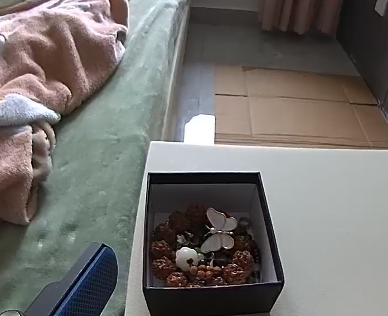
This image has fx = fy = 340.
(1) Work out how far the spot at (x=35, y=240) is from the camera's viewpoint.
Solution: ~12.6 in
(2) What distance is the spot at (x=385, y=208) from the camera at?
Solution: ~13.8 in
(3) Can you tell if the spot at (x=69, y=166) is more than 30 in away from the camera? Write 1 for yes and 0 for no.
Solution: 0
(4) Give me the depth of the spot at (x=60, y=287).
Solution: ~3.5 in
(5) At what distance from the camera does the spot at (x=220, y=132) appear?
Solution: ~45.0 in
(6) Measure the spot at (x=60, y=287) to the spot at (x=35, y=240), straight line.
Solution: ~10.5 in
